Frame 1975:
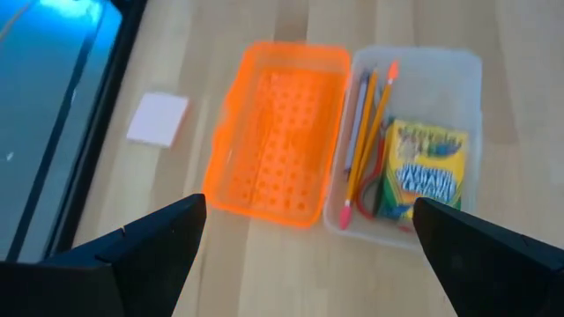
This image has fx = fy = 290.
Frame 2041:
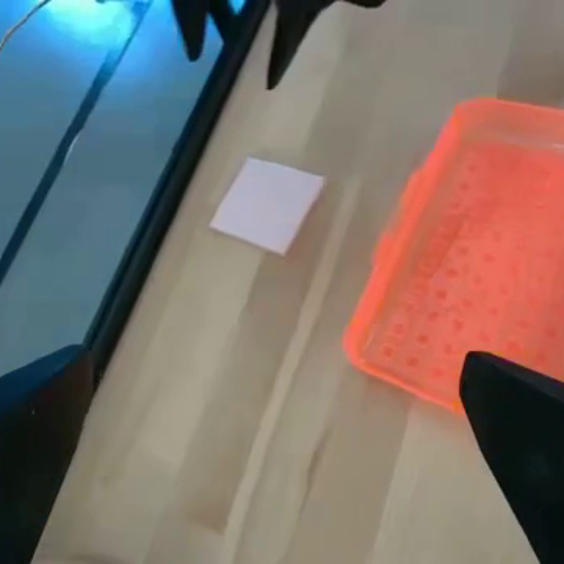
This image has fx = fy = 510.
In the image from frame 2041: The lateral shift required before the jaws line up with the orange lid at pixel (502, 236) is 17.6 cm right.
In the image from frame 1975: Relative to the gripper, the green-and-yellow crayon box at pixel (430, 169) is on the right.
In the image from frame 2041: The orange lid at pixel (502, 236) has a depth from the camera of 34.9 cm.
